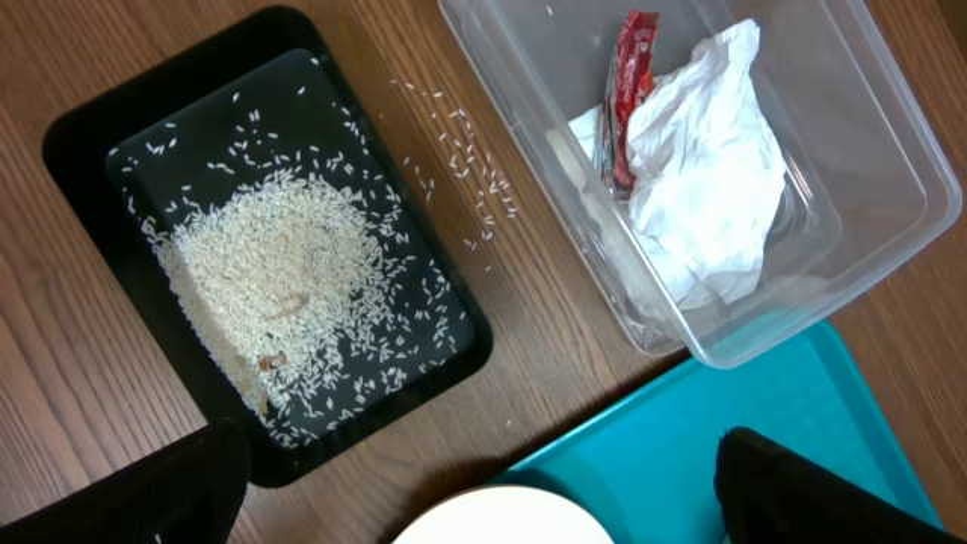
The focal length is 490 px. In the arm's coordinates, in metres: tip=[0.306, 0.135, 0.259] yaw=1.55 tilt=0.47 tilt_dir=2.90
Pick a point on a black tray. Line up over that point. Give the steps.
Black tray: pixel (263, 59)
Going straight down, the gripper lands at: (443, 321)
Gap right in the picture ≈ -0.126 m
Gap up in the picture ≈ 0.182 m
Picture right, in the arm's axes = (cos(yaw), sin(yaw)) = (cos(1.55), sin(1.55)) = (0.021, 1.000)
Picture up, in the arm's axes = (-sin(yaw), cos(yaw)) = (-1.000, 0.021)
Move = gap right · picture right + gap up · picture up = -0.126 · (0.021, 1.000) + 0.182 · (-1.000, 0.021) = (-0.185, -0.122) m
Goal = tip + move = (0.306, 0.135) + (-0.185, -0.122) = (0.121, 0.013) m
Length of the move = √((-0.185)² + (-0.122)²) = 0.222 m
Lined up before moving (within 0.02 m)? 0.222 ≥ 0.02, so no
